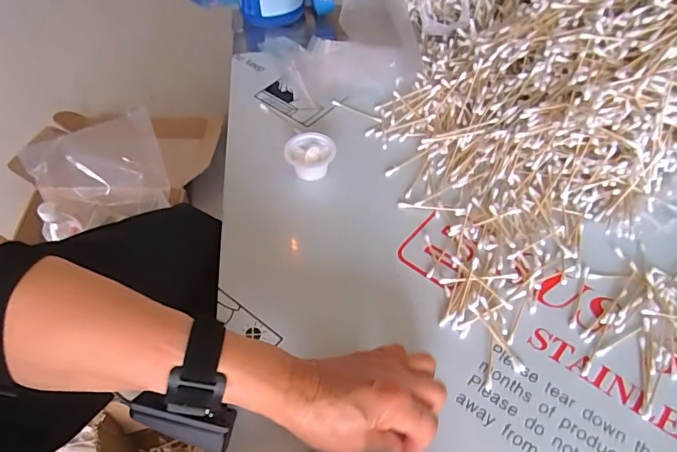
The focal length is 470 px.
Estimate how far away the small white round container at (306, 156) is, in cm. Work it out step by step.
Edge pixels: (283, 154), (335, 154)
Physical span: about 5.8 cm
Span in pixels = 335 - 283 = 52 px
Distance from the camera = focal length * physical span / span in pixels = 470 * 5.8 / 52 = 52.4 cm
